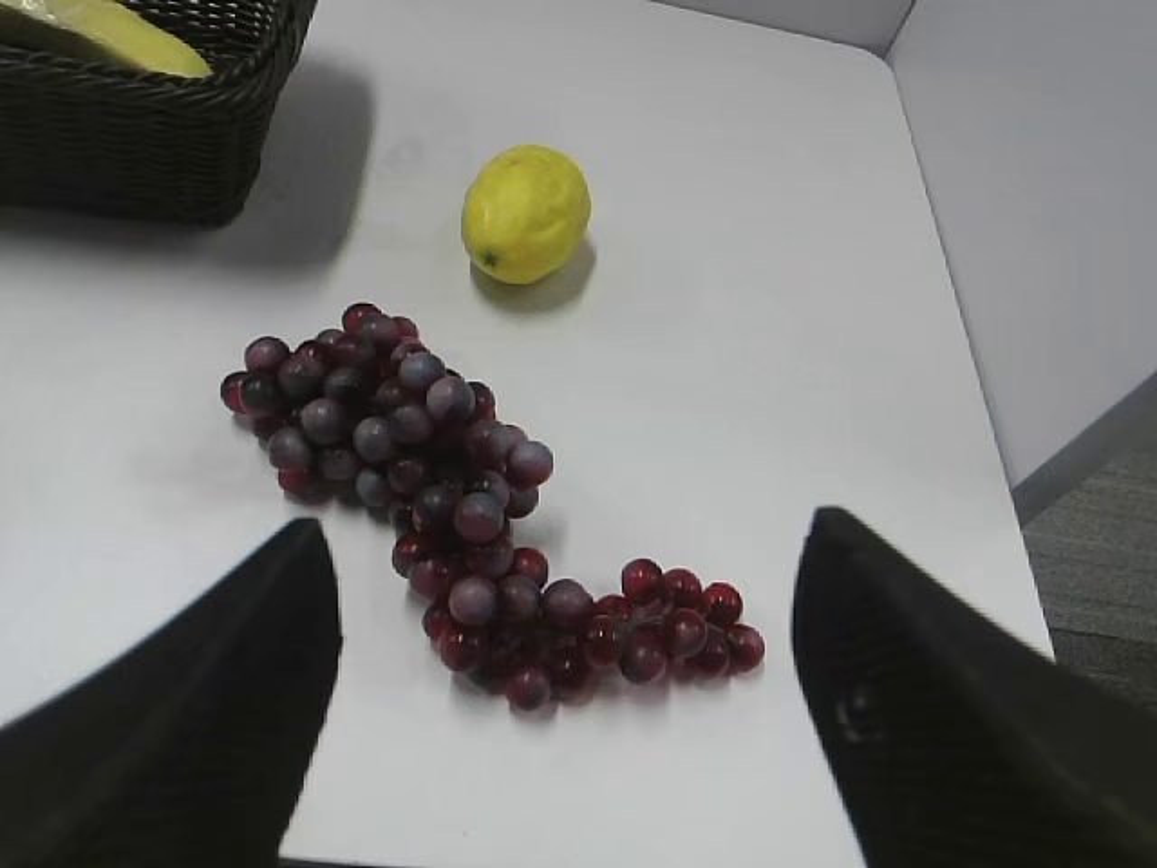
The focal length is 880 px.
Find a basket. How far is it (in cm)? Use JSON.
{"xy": [134, 127], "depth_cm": 36.2}
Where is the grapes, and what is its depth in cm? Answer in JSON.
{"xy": [452, 498], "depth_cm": 31.1}
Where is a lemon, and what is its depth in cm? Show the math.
Location: (528, 216)
Endpoints: (526, 145), (526, 284)
Size in the image = 284 - 145 = 139 px
Real size ~ 6.5 cm
Distance from the camera = focal length * real size / size in the image = 880 * 6.5 / 139 = 41.2 cm
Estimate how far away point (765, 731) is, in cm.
32.1
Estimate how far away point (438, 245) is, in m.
0.443
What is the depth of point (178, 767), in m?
0.073
